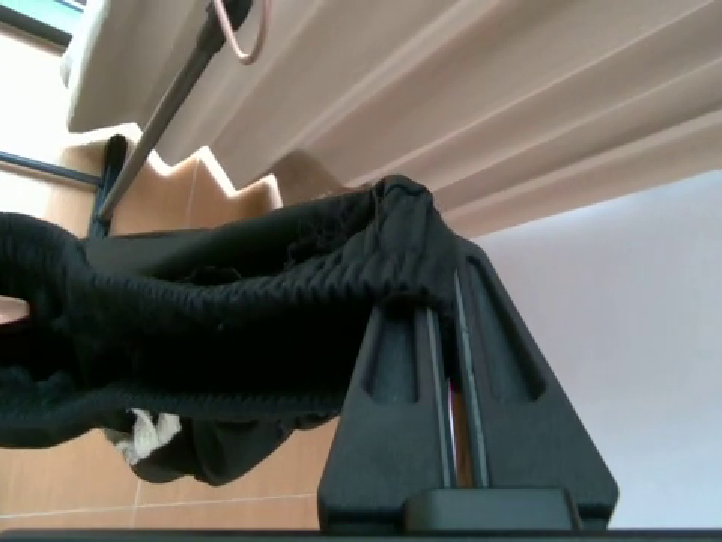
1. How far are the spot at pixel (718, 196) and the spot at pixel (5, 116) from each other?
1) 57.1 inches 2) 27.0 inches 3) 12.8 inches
1
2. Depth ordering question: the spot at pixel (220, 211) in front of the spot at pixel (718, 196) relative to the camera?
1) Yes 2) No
2
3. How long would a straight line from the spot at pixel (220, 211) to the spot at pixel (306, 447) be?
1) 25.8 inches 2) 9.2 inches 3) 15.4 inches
1
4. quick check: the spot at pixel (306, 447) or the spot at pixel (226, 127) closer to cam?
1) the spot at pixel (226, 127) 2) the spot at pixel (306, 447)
1
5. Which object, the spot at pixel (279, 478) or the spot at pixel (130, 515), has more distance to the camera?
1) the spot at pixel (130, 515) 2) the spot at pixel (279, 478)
2
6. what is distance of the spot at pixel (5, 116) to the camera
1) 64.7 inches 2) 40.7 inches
2
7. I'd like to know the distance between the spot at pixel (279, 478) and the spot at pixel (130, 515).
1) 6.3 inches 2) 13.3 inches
2
